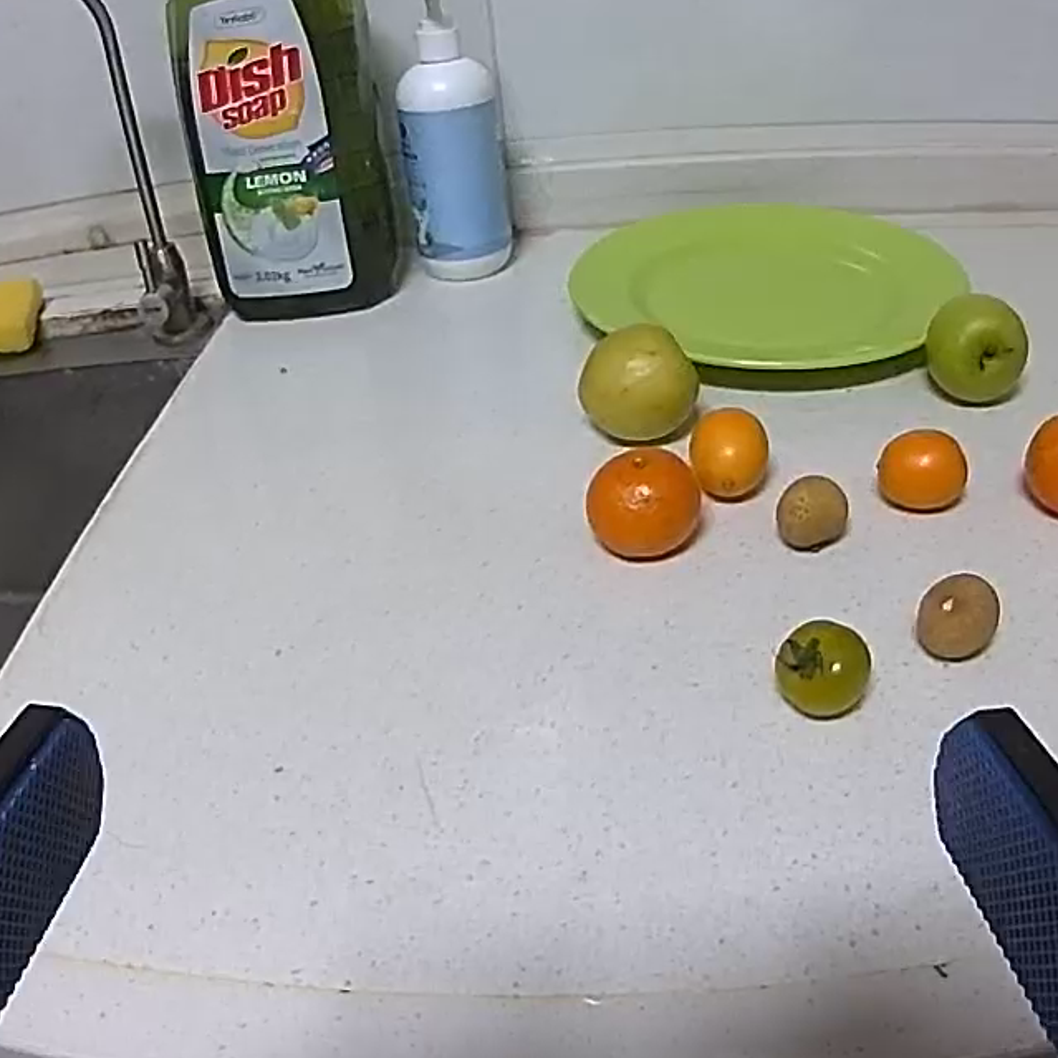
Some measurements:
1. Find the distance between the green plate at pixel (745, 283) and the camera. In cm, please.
57.0 cm
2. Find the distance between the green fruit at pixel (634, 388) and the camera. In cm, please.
42.2 cm
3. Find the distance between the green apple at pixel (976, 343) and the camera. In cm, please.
42.3 cm
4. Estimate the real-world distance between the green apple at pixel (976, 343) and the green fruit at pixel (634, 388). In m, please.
0.158 m
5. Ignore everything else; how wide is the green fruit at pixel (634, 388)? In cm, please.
4.8 cm
